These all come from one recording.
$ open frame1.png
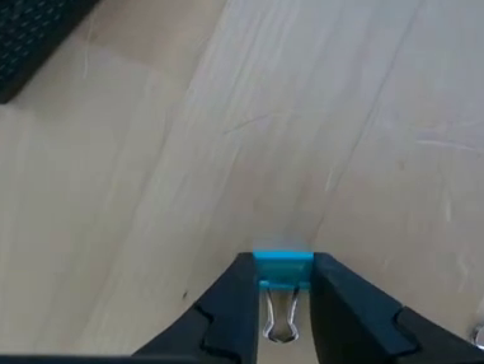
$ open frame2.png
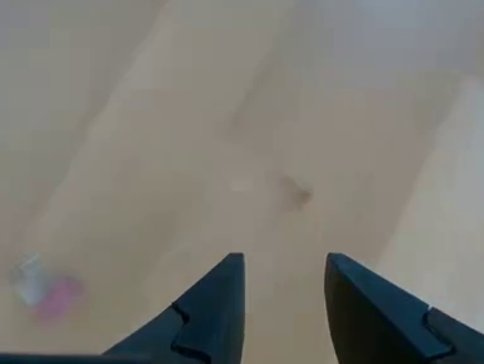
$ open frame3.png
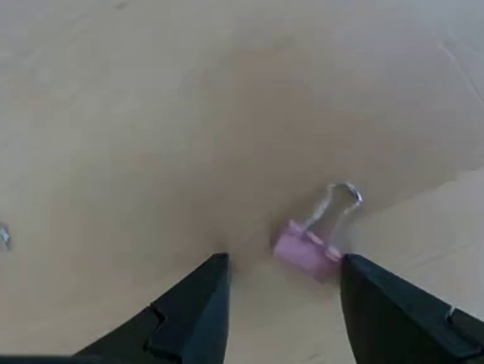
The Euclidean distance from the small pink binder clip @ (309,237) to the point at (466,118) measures 0.050 m.
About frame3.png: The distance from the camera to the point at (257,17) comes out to 0.100 m.
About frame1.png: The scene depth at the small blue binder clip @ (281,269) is 0.099 m.
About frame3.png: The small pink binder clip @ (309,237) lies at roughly 0.110 m from the camera.
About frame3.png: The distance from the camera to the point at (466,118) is 0.104 m.
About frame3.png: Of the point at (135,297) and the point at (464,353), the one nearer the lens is the point at (464,353).
